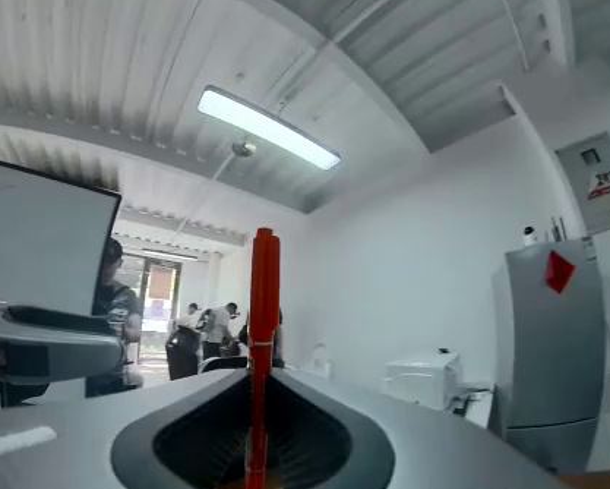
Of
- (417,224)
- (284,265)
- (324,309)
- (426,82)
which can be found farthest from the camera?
(284,265)

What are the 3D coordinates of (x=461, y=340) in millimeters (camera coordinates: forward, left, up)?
(1425, -1174, -666)

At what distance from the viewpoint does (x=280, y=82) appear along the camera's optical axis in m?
1.480

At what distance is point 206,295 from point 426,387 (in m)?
4.347

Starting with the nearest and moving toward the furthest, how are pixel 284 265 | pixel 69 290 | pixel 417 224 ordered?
pixel 69 290
pixel 417 224
pixel 284 265

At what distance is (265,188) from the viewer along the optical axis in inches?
107.34

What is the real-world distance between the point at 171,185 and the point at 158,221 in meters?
1.152

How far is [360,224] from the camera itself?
94.14 inches

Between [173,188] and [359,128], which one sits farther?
[173,188]

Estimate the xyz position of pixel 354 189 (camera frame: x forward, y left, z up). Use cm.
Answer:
(256.5, -57.9, 63.0)

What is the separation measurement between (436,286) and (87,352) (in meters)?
2.004

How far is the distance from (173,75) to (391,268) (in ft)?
7.846

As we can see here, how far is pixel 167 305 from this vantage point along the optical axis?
378.7cm

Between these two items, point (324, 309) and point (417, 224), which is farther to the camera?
point (324, 309)

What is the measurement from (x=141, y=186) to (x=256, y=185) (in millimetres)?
1598

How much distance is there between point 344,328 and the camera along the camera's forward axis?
220.6 centimetres

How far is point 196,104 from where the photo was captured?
153.9cm

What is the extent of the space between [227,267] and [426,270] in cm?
397.4

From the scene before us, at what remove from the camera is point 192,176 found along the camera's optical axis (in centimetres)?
214.7

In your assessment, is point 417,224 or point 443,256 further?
point 417,224

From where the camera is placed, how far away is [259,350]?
0.095m

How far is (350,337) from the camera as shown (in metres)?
2.132

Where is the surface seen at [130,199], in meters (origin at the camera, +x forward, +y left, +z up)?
(2.674, 2.572, 0.733)
